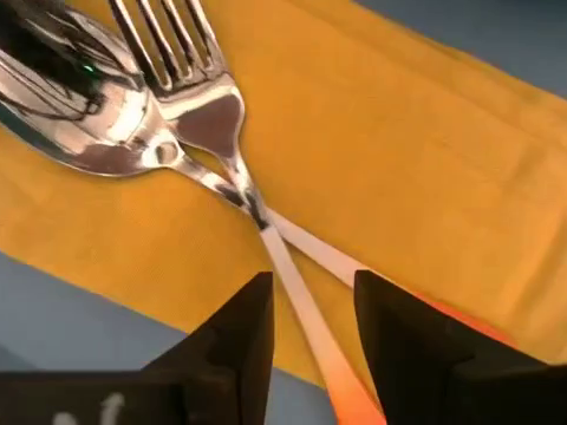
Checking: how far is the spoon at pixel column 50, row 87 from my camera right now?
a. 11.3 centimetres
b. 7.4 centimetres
a. 11.3 centimetres
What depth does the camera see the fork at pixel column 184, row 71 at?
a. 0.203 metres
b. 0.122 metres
b. 0.122 metres
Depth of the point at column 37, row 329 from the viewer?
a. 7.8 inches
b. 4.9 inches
b. 4.9 inches
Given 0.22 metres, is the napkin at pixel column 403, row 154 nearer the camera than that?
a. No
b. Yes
b. Yes
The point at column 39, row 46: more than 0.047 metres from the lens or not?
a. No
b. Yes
b. Yes
